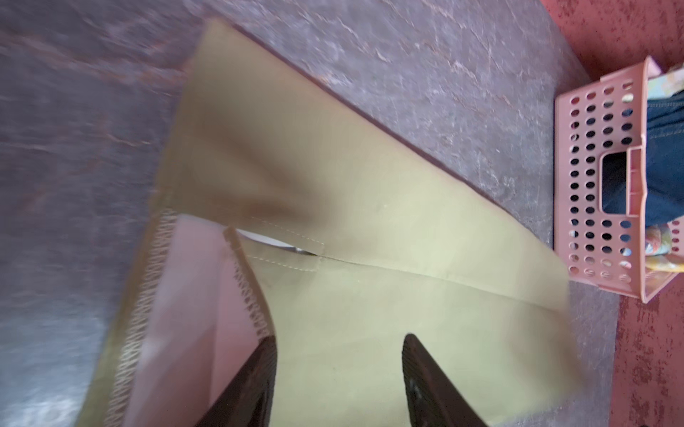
> I'd like to know which is nearer the camera: pixel 544,82 or pixel 106,110.
Pixel 106,110.
> How far into the scene is pixel 470,162, counting from the camera?
24.1 centimetres.
> So how far away from us is pixel 445,322 in this picture?
20.7 centimetres.
> Please tell me the depth of pixel 452,339 as seen from the camera.
21.2 centimetres.
> How far away from the viewer does pixel 359,353 sit?
16.5 centimetres.
> Quick sanity check: pixel 389,371 more than 7 centimetres out from the camera? Return a boolean.
True
